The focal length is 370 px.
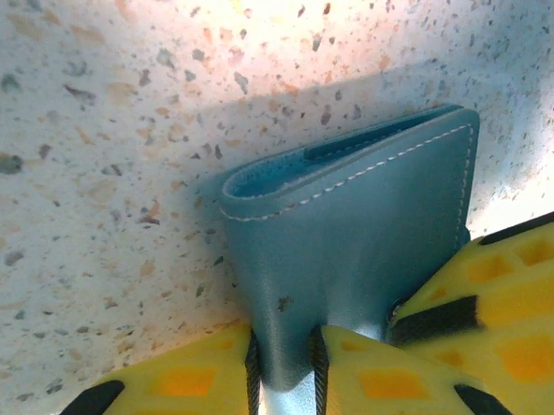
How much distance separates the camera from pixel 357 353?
0.238 feet

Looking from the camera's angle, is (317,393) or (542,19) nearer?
(317,393)

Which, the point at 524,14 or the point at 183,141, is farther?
the point at 524,14

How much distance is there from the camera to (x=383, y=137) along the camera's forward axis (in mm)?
93

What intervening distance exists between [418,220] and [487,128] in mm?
58

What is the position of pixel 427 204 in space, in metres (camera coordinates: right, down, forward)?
(0.038, -0.001, 0.092)

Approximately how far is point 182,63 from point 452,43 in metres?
0.078

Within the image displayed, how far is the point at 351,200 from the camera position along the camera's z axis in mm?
76

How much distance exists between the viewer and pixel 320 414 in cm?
8.2

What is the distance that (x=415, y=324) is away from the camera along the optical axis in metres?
0.091

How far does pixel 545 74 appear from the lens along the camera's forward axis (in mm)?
133

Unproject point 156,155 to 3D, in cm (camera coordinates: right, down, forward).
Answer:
(-2.3, -1.0, 6.9)

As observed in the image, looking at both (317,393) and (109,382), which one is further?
(317,393)

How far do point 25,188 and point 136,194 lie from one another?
1.7 centimetres

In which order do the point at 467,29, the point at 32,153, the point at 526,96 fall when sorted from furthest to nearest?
1. the point at 526,96
2. the point at 467,29
3. the point at 32,153

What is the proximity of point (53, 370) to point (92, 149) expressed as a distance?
46mm

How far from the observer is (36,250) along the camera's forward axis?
2.50 inches

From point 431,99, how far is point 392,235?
4.4cm

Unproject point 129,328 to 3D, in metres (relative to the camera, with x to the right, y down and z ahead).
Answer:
(-0.032, 0.026, 0.078)

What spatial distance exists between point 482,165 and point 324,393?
10.3cm

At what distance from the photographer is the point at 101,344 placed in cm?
7.6

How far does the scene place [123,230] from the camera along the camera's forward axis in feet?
0.230

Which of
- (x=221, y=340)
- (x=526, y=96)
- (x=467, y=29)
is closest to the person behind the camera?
(x=221, y=340)
